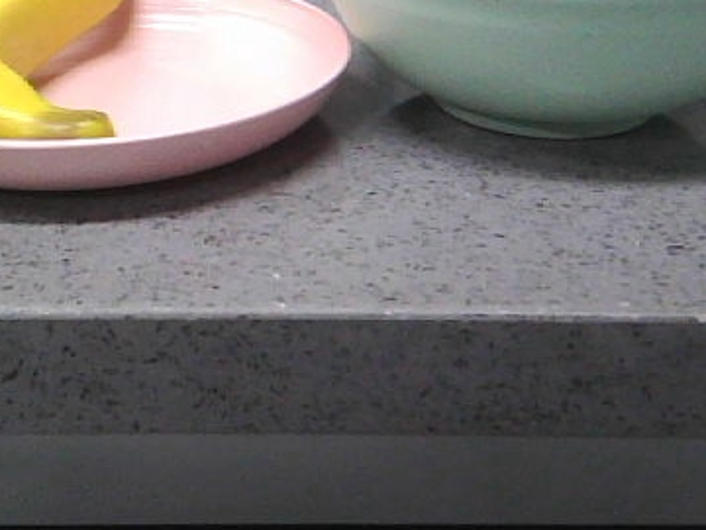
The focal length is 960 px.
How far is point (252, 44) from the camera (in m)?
0.435
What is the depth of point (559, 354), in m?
0.255
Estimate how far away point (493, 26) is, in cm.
29.5
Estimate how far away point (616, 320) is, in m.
0.252
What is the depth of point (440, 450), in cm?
29.3
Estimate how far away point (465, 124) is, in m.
0.365
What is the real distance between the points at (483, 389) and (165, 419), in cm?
8.6
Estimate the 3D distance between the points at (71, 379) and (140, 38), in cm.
22.6
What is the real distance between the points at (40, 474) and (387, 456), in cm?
10.6
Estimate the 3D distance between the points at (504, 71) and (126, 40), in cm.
20.7
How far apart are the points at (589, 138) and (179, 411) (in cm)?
18.0
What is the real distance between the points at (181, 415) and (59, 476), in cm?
6.0
